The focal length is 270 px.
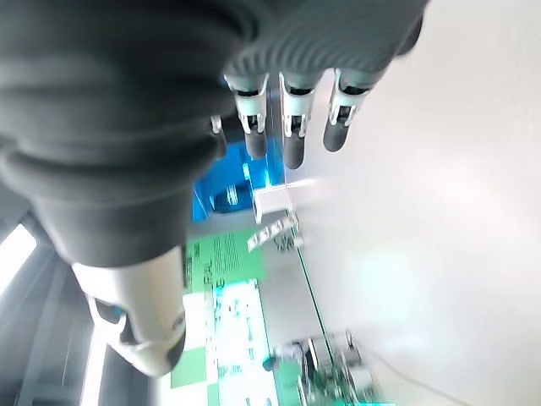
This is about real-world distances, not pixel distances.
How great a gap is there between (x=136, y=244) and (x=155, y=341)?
0.118ft

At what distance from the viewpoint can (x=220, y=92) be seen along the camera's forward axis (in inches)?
2.55

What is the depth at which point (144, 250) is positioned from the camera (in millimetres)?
69

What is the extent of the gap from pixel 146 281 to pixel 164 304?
0.011 metres

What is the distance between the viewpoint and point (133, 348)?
84 mm

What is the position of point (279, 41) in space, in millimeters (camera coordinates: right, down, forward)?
(6, -50, 76)

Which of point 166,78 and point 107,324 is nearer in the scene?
point 166,78

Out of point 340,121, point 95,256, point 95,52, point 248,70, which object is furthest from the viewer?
point 340,121

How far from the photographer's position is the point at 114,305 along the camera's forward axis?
77 mm

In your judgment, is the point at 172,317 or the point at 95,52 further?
the point at 172,317

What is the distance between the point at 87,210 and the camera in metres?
0.061

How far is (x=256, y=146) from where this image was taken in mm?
184

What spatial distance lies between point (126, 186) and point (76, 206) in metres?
0.012

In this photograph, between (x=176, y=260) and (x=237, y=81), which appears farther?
(x=237, y=81)

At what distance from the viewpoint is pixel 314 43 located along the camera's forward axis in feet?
0.255

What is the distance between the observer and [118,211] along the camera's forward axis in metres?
0.062

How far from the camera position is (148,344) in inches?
3.29

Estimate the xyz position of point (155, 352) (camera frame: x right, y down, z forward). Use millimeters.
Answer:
(-33, 44, 86)

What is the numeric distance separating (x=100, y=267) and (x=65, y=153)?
0.098 feet

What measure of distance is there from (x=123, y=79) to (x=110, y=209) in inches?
1.10

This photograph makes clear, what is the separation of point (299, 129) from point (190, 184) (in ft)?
0.372

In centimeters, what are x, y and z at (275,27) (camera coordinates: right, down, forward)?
(0.5, -4.9, 7.0)

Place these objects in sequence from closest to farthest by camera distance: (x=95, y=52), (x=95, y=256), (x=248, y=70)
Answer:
(x=95, y=52) → (x=95, y=256) → (x=248, y=70)
